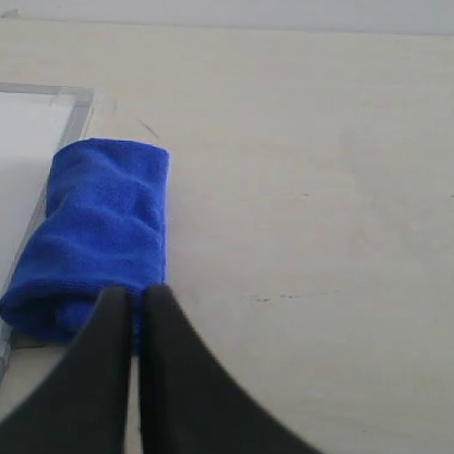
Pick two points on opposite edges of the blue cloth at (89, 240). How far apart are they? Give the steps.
Physical size ≈ 7.4 cm
Edge pixels: (43, 223), (165, 268)
Apparent size = √((165 − 43)² + (268 − 223)²) = 130 px
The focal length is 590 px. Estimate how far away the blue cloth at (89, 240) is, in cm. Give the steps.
Depth = focal length × physical size / apparent size = 590 × 7.4 / 130 = 33.6 cm
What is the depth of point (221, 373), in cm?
8.6
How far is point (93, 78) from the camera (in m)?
0.562
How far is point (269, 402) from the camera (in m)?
0.288
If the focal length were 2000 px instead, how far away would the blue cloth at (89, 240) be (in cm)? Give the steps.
Depth = focal length × physical size / apparent size = 2000 × 7.4 / 130 = 113.8 cm
